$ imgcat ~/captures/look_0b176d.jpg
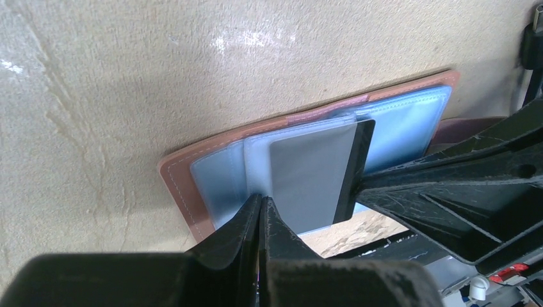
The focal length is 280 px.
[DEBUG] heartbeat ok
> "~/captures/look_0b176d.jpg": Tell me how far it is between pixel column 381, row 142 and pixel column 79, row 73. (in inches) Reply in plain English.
Going straight from pixel column 381, row 142 to pixel column 79, row 73 covers 5.5 inches.
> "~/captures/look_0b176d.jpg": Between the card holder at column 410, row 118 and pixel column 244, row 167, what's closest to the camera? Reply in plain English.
Of pixel column 244, row 167 and the card holder at column 410, row 118, the one nearer the lens is pixel column 244, row 167.
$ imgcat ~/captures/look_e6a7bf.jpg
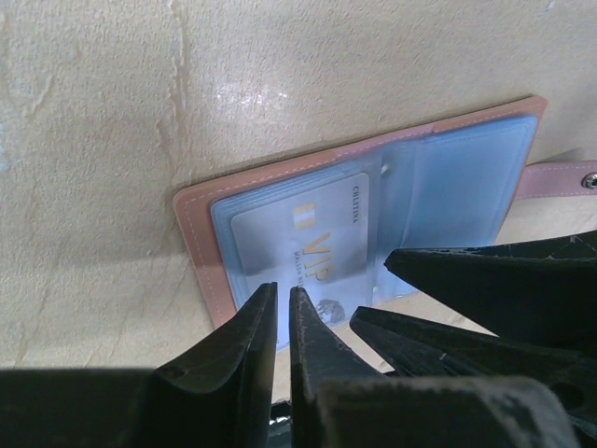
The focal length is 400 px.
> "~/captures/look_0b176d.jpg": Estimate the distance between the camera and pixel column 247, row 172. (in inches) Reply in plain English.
The distance from the camera to pixel column 247, row 172 comes out to 5.2 inches.
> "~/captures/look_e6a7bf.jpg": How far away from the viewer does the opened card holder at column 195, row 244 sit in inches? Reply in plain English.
In camera coordinates, the opened card holder at column 195, row 244 has a depth of 5.8 inches.
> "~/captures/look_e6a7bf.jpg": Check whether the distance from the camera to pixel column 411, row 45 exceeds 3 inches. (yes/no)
Yes
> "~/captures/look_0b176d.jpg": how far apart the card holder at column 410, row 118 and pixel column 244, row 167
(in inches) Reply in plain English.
The card holder at column 410, row 118 and pixel column 244, row 167 are 3.7 inches apart.
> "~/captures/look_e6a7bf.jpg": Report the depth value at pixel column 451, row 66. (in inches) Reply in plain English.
The photo places pixel column 451, row 66 at a depth of 5.7 inches.
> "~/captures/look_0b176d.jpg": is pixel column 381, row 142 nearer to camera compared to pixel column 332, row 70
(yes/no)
No
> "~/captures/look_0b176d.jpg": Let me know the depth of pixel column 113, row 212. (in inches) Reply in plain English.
Pixel column 113, row 212 lies at roughly 4.9 inches from the camera.
